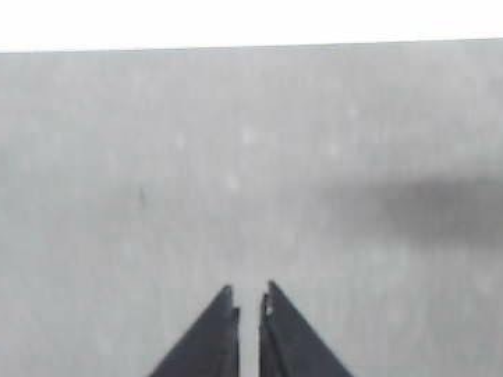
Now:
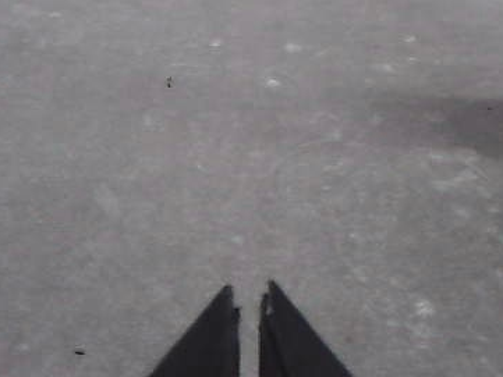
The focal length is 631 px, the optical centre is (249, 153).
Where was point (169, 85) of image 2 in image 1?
[141, 197]
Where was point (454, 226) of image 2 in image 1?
[388, 330]
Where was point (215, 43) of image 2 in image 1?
[179, 142]
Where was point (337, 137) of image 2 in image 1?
[290, 242]
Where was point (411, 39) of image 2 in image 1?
[354, 110]
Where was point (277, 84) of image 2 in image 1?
[237, 182]
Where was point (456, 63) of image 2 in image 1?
[393, 137]
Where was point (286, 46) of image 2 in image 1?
[242, 136]
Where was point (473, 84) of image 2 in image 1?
[407, 161]
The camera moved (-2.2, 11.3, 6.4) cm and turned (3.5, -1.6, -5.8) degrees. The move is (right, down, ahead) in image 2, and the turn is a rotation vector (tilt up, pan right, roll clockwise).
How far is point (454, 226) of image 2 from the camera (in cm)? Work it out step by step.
In image 1: (388, 330)
Lens distortion: small
Corrected for the turn = (388, 330) rotated by (-3.5, 1.6, 5.8) degrees = (388, 388)
Shift in y = 388 - 226 = 162 px
Pixels from centre = 388 - 153 = 235 px
Depth = (focal length * move down - pixels from centre * move ahead) / shift = (631 * 11.3 - 235 * 6.4) / 162 = (7130.3 - 1504) / 162 = 5626.3 / 162 = 34.7 cm
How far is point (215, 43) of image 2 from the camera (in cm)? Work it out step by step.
In image 1: (179, 142)
Lens distortion: small
Corrected for the turn = (179, 142) rotated by (-3.5, 1.6, 5.8) degrees = (196, 174)
Shift in y = 174 - 43 = 131 px
Pixels from centre = 174 - 153 = 21 px
Depth = (focal length * move down - pixels from centre * move ahead) / shift = (631 * 11.3 - 21 * 6.4) / 131 = (7130.3 - 134.4) / 131 = 6995.9 / 131 = 53.4 cm
